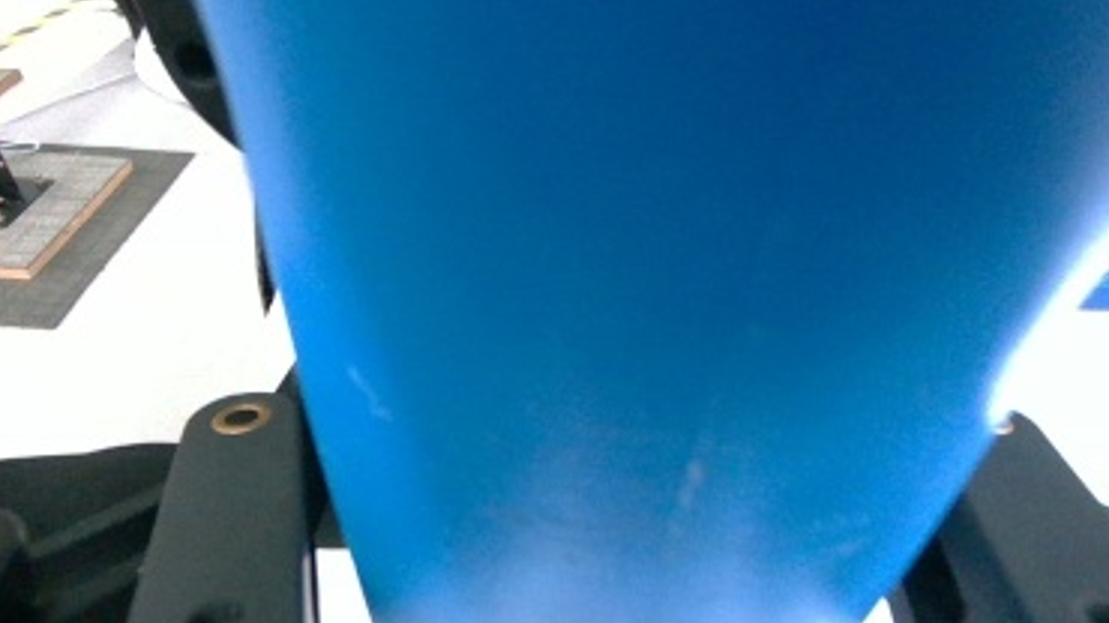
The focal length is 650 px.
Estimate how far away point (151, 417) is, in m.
1.00
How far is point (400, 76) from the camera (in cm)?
3.8
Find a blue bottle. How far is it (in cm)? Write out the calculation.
Position in the image: (654, 253)
Edge pixels: (277, 266), (1083, 266)
Size in the image = 1083 - 277 = 806 px
Real size ≈ 5.8 cm
Depth = focal length * real size / size in the image = 650 * 5.8 / 806 = 4.7 cm
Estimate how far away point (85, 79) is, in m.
1.87
